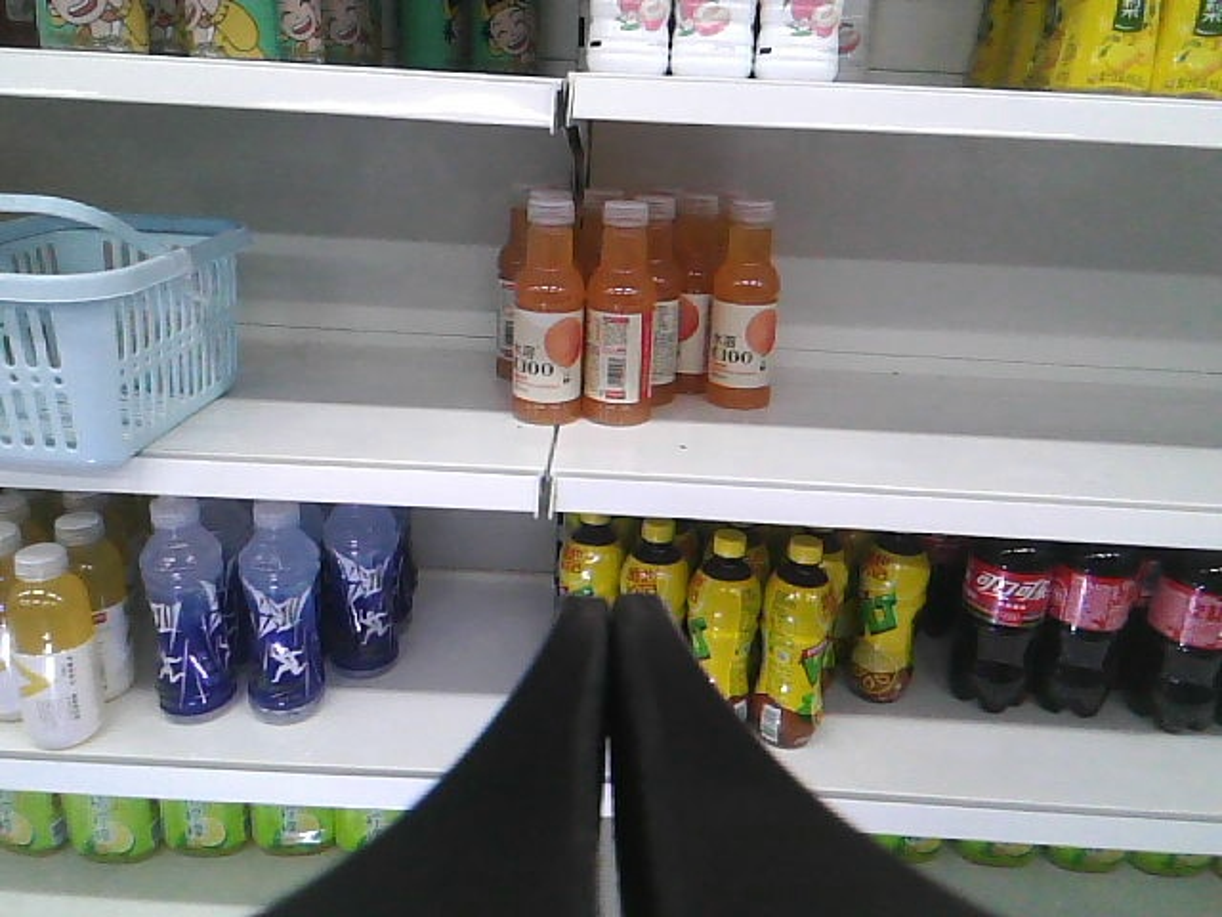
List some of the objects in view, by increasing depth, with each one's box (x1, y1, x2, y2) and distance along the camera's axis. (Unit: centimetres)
1. light blue plastic basket: [0, 195, 250, 468]; 68.4 cm
2. white container: [754, 0, 844, 82]; 70.8 cm
3. yellow package: [1048, 0, 1159, 94]; 70.9 cm
4. white container: [670, 0, 756, 78]; 71.1 cm
5. white container: [586, 0, 672, 75]; 71.3 cm
6. orange sauce bottle: [512, 191, 584, 424]; 81.8 cm
7. orange sauce bottle: [582, 201, 657, 426]; 82.1 cm
8. orange sauce bottle: [638, 193, 682, 407]; 86.7 cm
9. yellow bottle: [55, 512, 134, 701]; 86.9 cm
10. orange sauce bottle: [706, 199, 781, 409]; 88.3 cm
11. cola bottle: [1033, 544, 1142, 716]; 91.3 cm
12. orange sauce bottle: [676, 193, 722, 394]; 91.5 cm
13. cola bottle: [951, 539, 1054, 713]; 92.0 cm
14. cola bottle: [1128, 550, 1222, 734]; 92.5 cm
15. green can: [63, 795, 160, 864]; 103.8 cm
16. green can: [160, 800, 248, 856]; 106.1 cm
17. green can: [250, 804, 336, 856]; 106.8 cm

